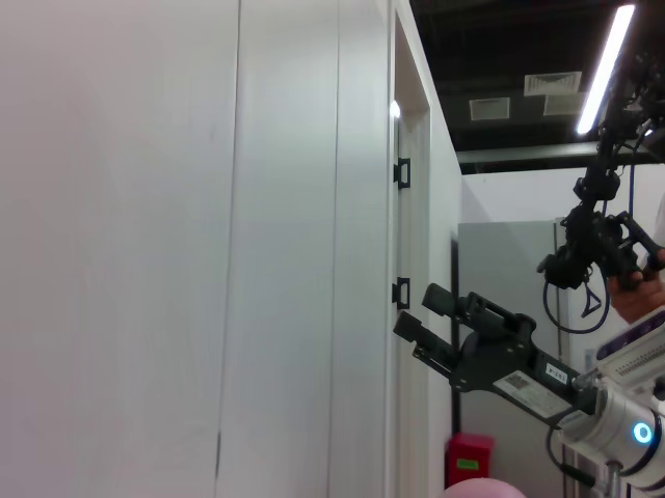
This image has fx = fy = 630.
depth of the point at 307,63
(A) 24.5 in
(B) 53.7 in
A
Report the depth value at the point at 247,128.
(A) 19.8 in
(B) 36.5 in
A
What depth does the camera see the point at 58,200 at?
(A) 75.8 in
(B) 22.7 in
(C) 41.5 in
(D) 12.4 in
D
